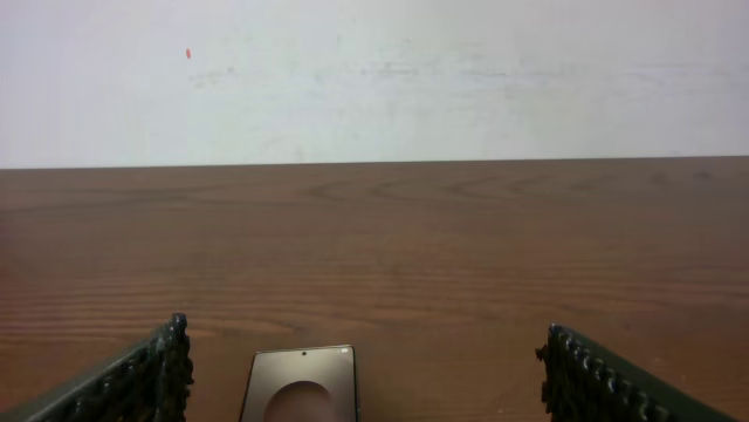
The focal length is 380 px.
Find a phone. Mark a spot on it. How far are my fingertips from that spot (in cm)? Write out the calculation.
Where the fingertips would meet: pixel (373, 346), depth ≈ 9.5 cm
Phone: pixel (302, 379), depth ≈ 27.2 cm
Ahead = object depth − fingertip depth = 27.2 − 9.5 = 17.7 cm
Right of the fingertips ≈ -5.3 cm
Down from the fingertips ≈ 8.7 cm
Total distance = √(ahead² + right² + down²) = √(17.7² + (-5.3)² + 8.7²) = 20.4 cm
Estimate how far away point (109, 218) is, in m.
0.455
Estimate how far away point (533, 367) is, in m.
0.293
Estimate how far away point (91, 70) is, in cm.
52.0
